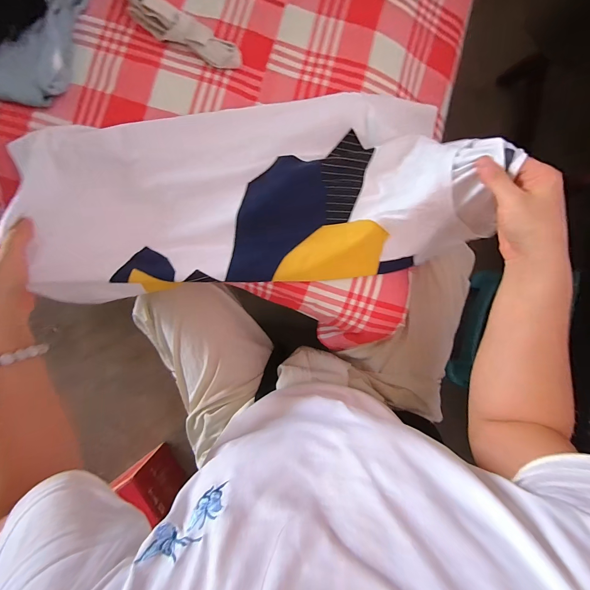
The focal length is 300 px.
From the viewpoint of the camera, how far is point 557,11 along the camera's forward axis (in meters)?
1.492

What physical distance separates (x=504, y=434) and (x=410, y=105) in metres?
0.428

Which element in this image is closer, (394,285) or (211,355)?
(394,285)

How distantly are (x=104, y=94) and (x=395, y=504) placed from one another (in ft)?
1.847

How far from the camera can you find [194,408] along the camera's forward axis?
496 millimetres

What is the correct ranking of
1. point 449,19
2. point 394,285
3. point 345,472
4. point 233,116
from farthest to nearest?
point 449,19 > point 394,285 > point 233,116 > point 345,472

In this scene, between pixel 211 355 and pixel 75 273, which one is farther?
pixel 211 355

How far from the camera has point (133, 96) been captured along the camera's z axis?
38.8cm

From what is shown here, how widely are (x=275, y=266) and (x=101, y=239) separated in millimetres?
240

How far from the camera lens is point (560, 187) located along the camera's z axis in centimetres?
31.4

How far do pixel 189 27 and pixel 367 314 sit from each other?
45.0 centimetres

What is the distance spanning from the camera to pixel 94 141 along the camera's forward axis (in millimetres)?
361

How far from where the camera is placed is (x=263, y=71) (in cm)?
40.7

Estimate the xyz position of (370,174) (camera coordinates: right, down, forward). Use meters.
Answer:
(0.096, -0.155, 0.390)

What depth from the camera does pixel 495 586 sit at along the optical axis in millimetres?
175

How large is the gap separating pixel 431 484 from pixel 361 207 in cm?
30.1

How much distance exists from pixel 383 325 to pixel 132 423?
83.7 cm

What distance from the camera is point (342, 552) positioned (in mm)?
193

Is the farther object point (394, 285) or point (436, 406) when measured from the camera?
point (436, 406)

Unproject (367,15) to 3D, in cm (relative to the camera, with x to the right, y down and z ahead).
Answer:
(10.2, -40.1, 43.2)

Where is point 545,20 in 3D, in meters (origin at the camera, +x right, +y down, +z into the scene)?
(1.257, -1.389, 1.588)

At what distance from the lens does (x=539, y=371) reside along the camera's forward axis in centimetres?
34.8

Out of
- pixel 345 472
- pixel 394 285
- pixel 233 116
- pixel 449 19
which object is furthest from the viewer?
pixel 449 19
